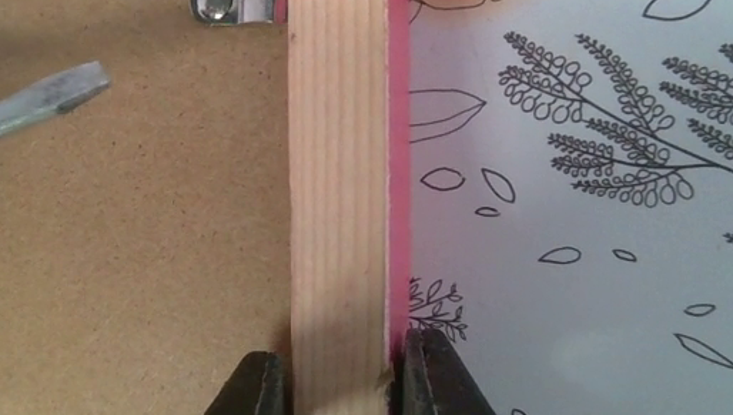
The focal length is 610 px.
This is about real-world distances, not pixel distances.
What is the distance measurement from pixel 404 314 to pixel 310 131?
31mm

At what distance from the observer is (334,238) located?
87 mm

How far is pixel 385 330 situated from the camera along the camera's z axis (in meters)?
0.088

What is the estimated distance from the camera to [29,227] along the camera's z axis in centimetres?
11.1

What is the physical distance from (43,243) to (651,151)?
0.345 feet

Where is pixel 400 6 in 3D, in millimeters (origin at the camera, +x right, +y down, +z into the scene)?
(5, -30, 91)

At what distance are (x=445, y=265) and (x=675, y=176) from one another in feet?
0.118

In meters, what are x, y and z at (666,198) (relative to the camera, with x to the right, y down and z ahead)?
(0.044, -0.001, 0.094)

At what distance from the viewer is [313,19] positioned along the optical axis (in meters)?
0.085

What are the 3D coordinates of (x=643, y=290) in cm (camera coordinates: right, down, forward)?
(4.1, 1.2, 9.6)

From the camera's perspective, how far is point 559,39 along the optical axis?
9.5 centimetres

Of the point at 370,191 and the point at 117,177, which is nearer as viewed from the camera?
the point at 370,191

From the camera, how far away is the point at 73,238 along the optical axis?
0.359 ft

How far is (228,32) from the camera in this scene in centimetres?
10.0

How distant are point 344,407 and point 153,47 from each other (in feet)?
0.221

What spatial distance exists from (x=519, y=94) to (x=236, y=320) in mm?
60

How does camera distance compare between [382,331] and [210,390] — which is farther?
[210,390]

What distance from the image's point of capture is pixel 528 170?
0.098m

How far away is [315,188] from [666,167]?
0.169ft

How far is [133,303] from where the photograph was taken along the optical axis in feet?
0.358
